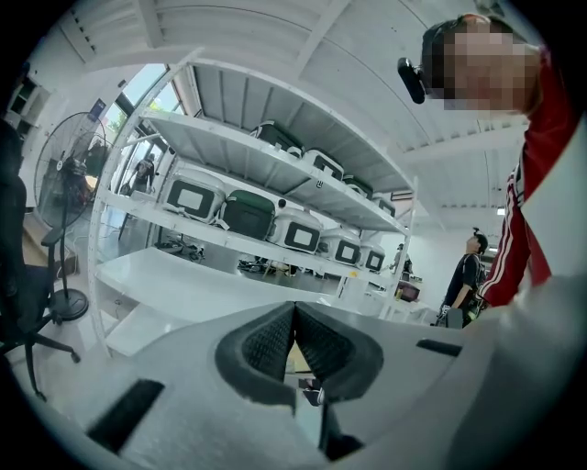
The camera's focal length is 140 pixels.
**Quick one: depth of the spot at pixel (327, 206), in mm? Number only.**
1103

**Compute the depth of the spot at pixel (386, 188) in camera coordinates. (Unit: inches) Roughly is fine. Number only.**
48

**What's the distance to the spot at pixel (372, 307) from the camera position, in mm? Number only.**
1520

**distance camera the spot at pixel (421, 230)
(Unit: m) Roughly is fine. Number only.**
3.53

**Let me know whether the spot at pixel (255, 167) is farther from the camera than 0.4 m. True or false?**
True.

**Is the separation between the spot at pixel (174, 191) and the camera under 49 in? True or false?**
True.

